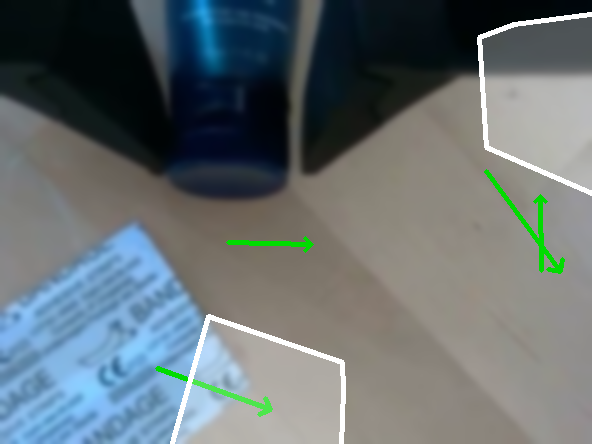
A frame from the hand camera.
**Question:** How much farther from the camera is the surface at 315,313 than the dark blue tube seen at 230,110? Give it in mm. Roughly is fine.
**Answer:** 27 millimetres farther.

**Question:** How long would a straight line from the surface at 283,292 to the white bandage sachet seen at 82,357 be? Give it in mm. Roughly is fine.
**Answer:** My estimate is 56 millimetres.

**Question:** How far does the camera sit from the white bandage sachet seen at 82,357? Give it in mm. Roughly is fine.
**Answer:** Roughly 102 millimetres.

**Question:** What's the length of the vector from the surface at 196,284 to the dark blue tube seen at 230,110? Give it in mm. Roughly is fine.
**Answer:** My estimate is 49 millimetres.

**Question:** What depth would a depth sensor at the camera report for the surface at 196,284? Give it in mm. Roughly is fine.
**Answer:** Roughly 110 millimetres from the viewpoint.

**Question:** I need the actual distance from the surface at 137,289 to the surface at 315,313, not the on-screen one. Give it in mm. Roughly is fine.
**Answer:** The distance is about 50 millimetres.

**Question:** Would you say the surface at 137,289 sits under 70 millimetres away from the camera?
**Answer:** no

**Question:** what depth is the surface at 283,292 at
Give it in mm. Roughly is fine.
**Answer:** Close to 113 millimetres.

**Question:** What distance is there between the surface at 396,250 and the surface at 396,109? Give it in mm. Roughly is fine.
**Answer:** The distance is about 59 millimetres.

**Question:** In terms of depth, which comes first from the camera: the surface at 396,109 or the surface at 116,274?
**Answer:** The closer one is the surface at 396,109.

